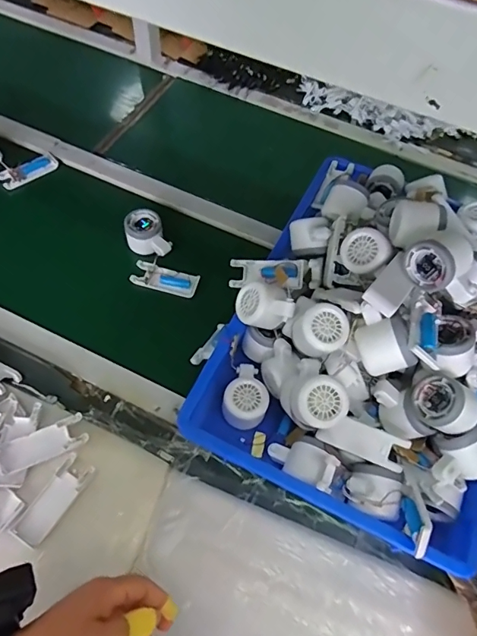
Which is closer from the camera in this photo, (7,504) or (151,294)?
(7,504)

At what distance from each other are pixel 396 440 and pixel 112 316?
1.696ft

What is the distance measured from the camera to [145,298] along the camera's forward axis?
0.811m

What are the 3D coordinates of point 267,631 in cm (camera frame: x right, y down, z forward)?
(3.3, 35.3, 50.2)

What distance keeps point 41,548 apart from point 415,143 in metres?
0.947

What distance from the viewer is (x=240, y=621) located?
506 millimetres

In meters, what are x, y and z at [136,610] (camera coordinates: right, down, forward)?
(-0.087, 0.250, 0.381)

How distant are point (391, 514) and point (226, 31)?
49.8cm

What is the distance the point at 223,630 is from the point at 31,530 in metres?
0.245

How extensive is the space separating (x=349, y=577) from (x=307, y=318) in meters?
0.305

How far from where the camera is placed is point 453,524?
52.1cm

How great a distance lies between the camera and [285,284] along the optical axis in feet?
1.887

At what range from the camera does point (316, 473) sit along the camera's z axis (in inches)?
20.45

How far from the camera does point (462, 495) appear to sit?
0.532m

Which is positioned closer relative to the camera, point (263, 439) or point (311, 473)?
point (311, 473)

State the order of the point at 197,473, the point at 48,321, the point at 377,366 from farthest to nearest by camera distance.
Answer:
1. the point at 48,321
2. the point at 197,473
3. the point at 377,366

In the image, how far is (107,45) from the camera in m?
1.019

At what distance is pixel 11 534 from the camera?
1.646ft

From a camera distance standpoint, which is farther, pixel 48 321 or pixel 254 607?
pixel 48 321

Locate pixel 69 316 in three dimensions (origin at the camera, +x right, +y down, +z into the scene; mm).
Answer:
(-298, -3, 788)

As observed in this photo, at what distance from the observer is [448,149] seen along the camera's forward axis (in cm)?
91.5

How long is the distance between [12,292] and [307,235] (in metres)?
0.512

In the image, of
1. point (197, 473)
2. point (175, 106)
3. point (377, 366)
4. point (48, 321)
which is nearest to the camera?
point (377, 366)
